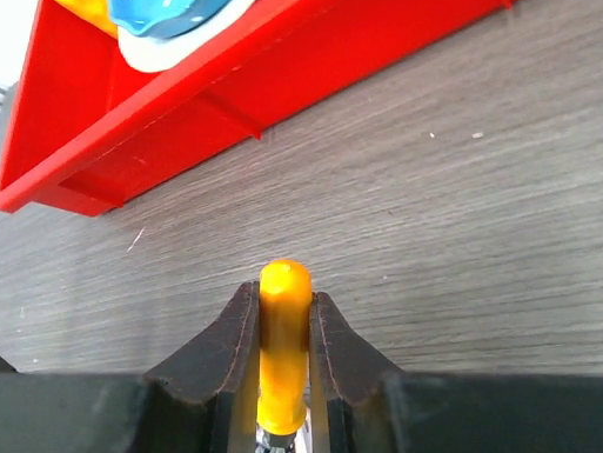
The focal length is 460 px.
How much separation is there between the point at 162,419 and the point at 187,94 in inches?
8.29

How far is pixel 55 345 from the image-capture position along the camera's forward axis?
1.230 ft

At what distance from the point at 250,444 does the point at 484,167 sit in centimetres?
15.5

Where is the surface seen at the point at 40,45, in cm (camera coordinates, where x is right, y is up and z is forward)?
(-22.6, 15.7, 39.8)

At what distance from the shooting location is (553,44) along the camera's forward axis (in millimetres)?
195

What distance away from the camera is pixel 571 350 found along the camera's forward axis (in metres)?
0.157

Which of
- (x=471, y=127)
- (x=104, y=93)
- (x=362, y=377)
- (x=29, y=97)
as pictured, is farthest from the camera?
(x=104, y=93)

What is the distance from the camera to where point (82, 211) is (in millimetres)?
370

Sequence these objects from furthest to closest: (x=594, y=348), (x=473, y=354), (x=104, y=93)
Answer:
(x=104, y=93), (x=473, y=354), (x=594, y=348)

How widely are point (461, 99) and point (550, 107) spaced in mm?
39

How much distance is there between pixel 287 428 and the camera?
0.153 m

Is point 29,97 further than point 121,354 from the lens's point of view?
Yes

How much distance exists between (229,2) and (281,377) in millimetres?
234

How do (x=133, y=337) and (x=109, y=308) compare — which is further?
(x=109, y=308)

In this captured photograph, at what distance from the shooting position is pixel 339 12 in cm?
19.9

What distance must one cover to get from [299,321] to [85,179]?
0.245m

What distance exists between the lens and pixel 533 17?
8.06 inches

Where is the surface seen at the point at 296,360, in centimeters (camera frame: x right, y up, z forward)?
(-0.1, -4.0, 13.6)

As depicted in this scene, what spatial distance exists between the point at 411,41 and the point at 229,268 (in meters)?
0.157

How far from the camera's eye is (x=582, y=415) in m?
0.032

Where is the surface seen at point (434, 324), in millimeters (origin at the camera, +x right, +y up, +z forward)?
(55, -40, 189)

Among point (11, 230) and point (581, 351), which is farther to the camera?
point (11, 230)

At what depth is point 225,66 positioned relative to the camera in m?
0.214
